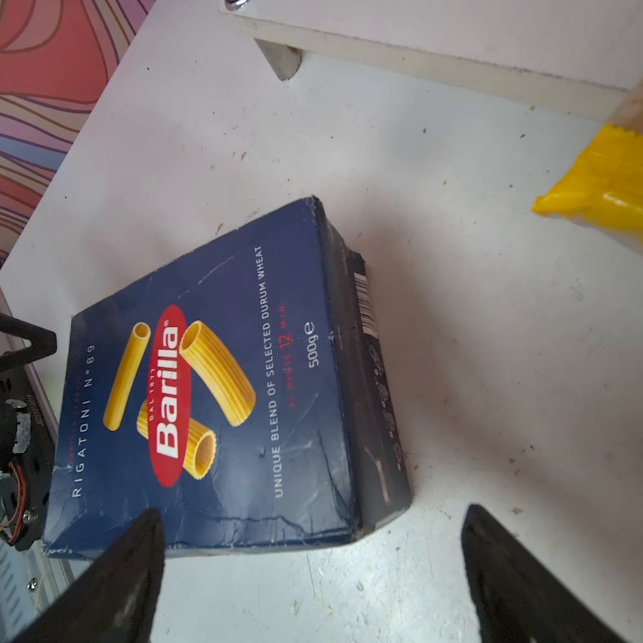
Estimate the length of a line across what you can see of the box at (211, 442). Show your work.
Physical size ≈ 14.2 cm
Opposite edges: (175, 261), (233, 550)
Size in the image = √((233 − 175)² + (550 − 261)²) = 295 px
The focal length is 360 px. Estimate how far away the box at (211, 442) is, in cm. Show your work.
Distance from the camera = focal length × physical size / size in the image = 360 × 14.2 / 295 = 17.3 cm
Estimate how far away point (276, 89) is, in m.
0.31
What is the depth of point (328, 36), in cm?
20.6
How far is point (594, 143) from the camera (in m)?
0.10
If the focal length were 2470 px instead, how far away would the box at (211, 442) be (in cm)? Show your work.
Distance from the camera = focal length × physical size / size in the image = 2470 × 14.2 / 295 = 118.9 cm
